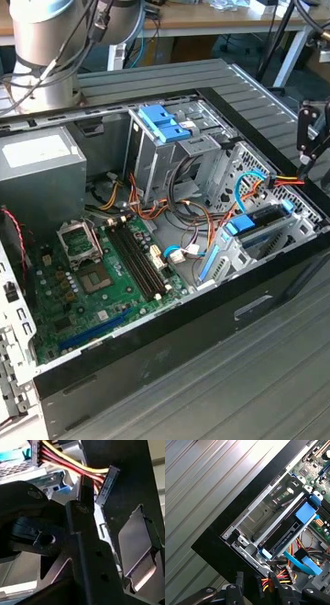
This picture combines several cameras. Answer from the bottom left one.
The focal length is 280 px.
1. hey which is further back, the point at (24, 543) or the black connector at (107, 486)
black connector at (107, 486)
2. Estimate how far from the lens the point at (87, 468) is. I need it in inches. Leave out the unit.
6.1
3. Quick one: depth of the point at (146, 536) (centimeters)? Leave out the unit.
13.5
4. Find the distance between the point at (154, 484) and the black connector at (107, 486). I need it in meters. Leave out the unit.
0.032
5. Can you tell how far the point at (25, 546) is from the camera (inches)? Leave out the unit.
4.5
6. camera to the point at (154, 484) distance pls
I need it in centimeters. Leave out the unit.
16.4
